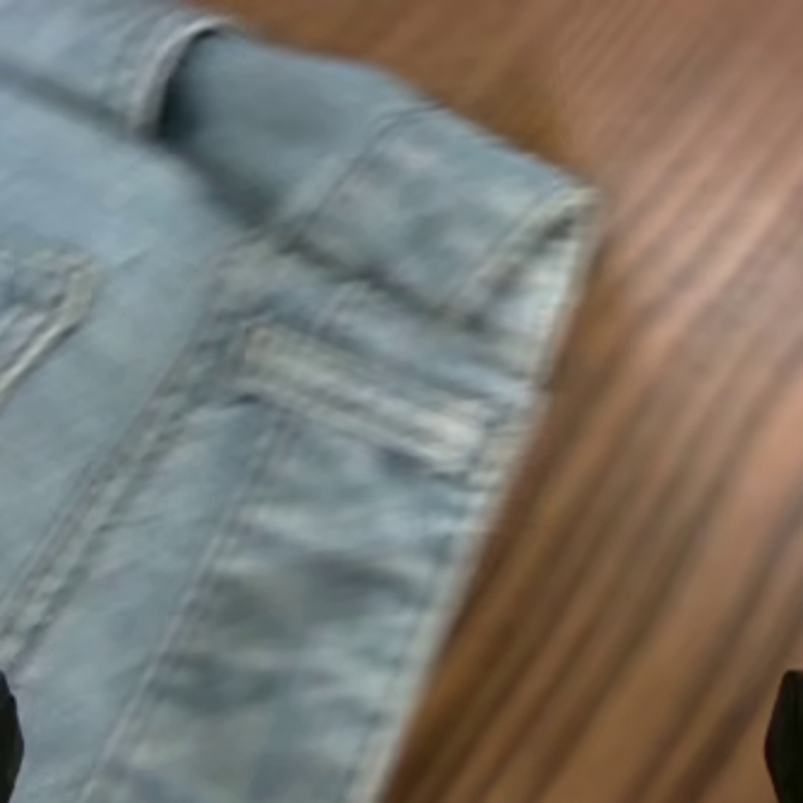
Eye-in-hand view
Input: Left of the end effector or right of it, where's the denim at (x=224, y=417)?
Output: Left, as far as I can tell.
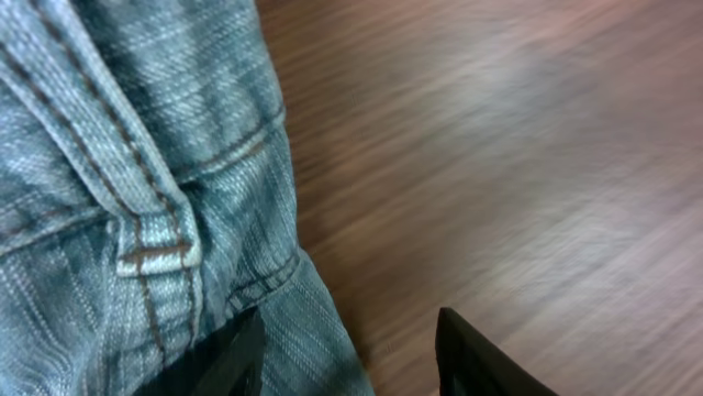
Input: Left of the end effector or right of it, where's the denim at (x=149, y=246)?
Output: Left, as far as I can tell.
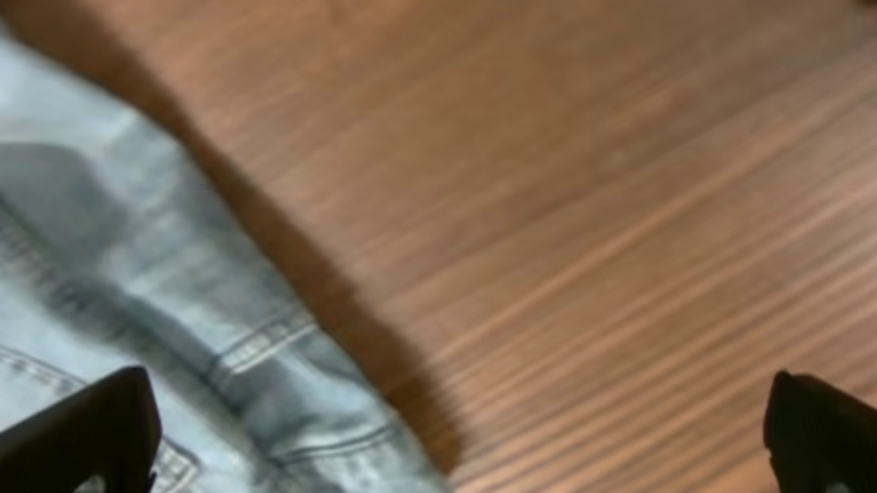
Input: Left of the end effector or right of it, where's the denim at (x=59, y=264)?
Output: Left, as far as I can tell.
